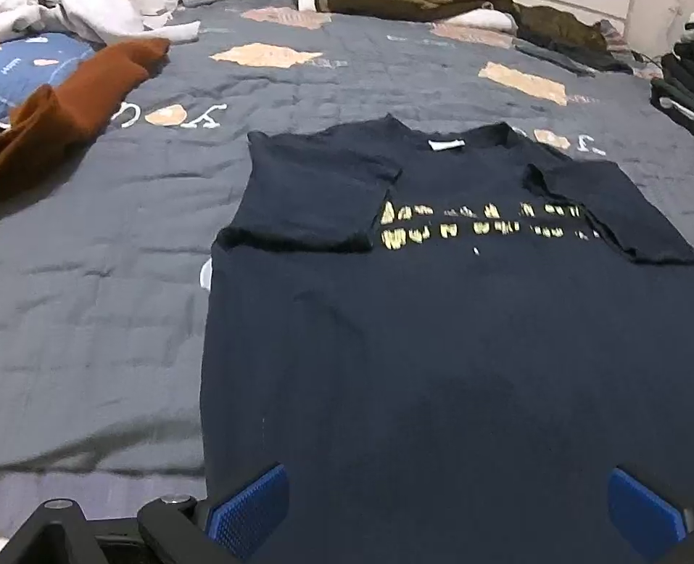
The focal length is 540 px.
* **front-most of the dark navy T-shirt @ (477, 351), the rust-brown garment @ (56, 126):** The dark navy T-shirt
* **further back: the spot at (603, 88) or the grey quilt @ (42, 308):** The spot at (603, 88)
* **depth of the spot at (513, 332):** 36.8 centimeters
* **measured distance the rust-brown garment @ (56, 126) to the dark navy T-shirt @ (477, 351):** 47.6 centimeters
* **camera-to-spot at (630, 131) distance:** 87.3 centimeters
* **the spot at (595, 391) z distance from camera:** 33.0 centimeters
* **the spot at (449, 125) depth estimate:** 73.8 centimeters
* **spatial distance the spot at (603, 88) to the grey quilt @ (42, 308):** 127.4 centimeters
